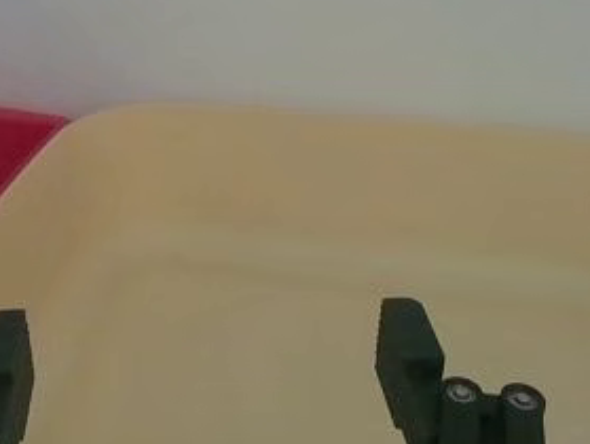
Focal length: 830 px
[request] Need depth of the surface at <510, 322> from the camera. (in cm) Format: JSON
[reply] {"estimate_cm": 40.9}
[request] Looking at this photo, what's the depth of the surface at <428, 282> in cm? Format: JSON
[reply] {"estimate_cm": 42.9}
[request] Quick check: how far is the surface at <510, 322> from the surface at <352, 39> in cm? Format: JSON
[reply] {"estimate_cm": 15.2}
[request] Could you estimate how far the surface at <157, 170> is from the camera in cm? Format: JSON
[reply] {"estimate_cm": 42.4}
